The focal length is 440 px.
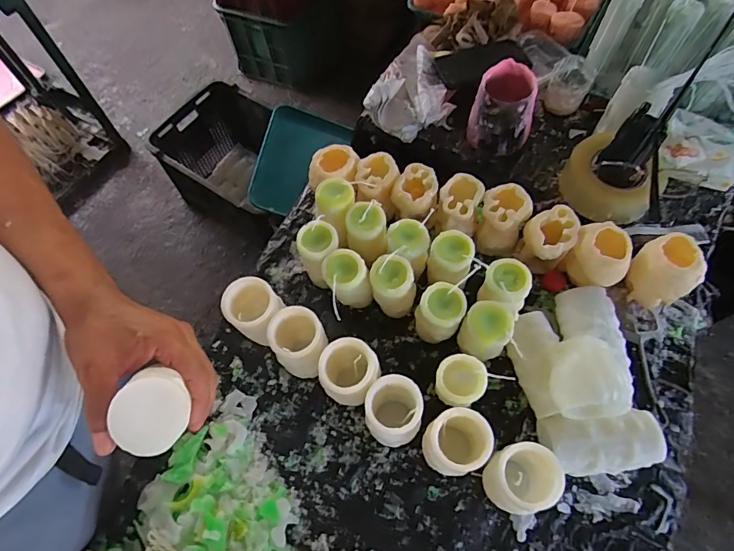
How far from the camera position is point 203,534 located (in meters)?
0.474

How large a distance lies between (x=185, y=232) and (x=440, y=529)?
1426 mm

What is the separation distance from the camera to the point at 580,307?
55.5cm

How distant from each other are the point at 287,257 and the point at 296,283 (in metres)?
0.048

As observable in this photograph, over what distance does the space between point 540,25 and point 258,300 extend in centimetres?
72.2

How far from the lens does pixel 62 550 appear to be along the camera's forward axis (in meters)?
0.470

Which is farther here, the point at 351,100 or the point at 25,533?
the point at 351,100

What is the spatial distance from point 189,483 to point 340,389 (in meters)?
0.221

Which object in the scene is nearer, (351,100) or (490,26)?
(490,26)

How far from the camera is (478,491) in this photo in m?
0.524

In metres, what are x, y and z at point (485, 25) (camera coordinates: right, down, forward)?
(0.212, -0.450, 0.793)

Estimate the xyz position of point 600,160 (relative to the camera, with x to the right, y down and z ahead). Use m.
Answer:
(0.342, -0.169, 0.648)

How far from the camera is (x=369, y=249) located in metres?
0.550

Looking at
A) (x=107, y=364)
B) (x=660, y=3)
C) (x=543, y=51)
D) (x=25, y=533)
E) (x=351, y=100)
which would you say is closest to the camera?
(x=107, y=364)

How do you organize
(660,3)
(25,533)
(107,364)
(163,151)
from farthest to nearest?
1. (163,151)
2. (660,3)
3. (25,533)
4. (107,364)

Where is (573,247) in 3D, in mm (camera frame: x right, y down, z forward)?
(265, -37, 566)

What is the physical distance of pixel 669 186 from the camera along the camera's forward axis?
67.7cm

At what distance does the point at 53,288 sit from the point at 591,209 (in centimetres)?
67.5

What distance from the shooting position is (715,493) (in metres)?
1.241

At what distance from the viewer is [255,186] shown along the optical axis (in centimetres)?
123.3

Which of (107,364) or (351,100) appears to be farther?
(351,100)

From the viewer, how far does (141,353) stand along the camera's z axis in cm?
36.3

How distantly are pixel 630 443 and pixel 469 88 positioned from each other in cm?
57.0
